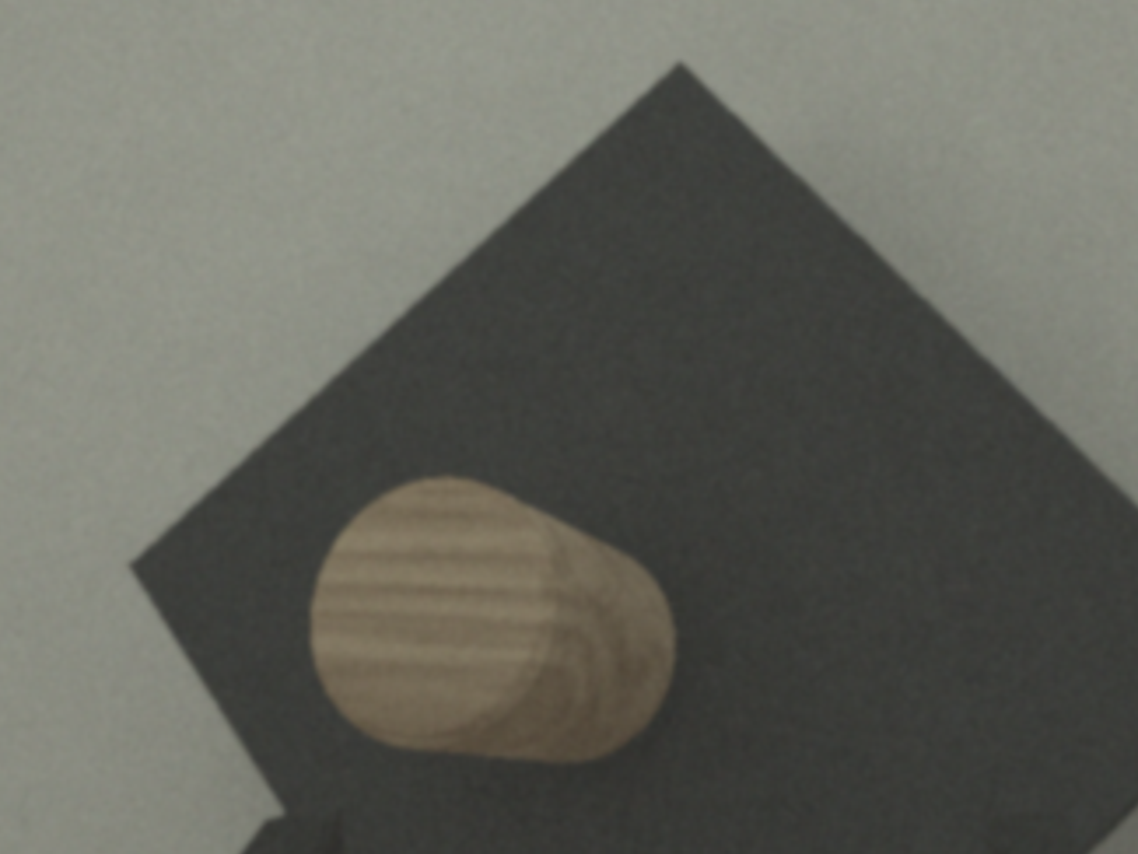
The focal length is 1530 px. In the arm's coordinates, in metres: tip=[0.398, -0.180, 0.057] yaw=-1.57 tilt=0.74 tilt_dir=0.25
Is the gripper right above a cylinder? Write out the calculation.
Cylinder: pixel (488, 628)
Going straight down, the gripper lands at: (761, 834)
Error right in the image ≈ -0.017 m
Error up in the image ≈ 0.020 m
Image right, in the arm's axes = (cos(yaw), sin(yaw)) = (cos(-1.57), sin(-1.57)) = (0.001, -1.000)
Image up, in the arm's axes = (-sin(yaw), cos(yaw)) = (1.000, 0.001)
Move = error right × image right + error up × image up = -0.017 × (0.001, -1.000) + 0.020 × (1.000, 0.001) = (0.020, 0.017) m
Target = tip + move = (0.398, -0.180) + (0.020, 0.017) = (0.418, -0.163) m
Length of the move = √(0.020² + 0.017²) = 0.026 m
Lined up (within 0.02 m)? 0.026 ≥ 0.02, so no
